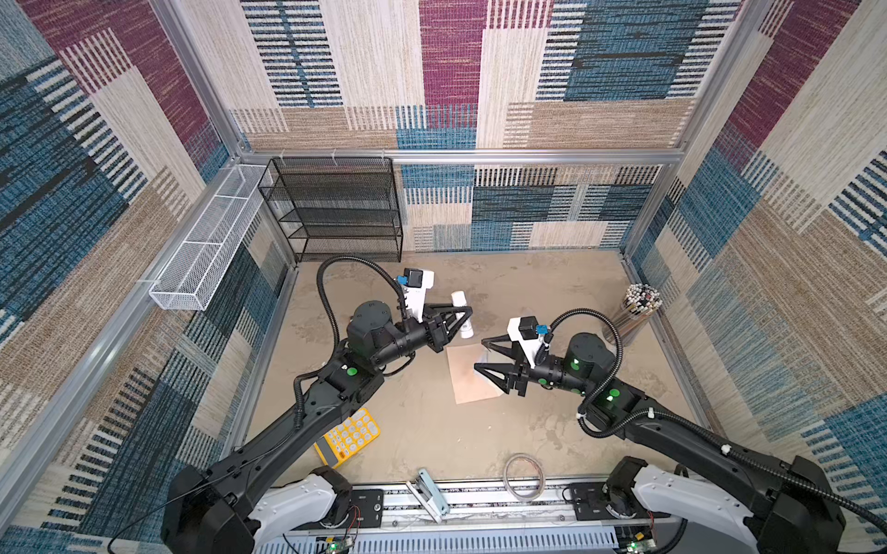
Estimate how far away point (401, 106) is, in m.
0.866
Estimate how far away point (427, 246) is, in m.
1.245
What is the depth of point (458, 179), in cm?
104.6
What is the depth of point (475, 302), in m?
1.107
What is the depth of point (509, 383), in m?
0.622
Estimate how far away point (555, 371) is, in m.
0.617
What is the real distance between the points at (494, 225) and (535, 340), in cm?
66.7
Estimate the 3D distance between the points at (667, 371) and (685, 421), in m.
0.501
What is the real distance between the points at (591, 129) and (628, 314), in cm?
49.3
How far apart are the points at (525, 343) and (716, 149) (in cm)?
71.6
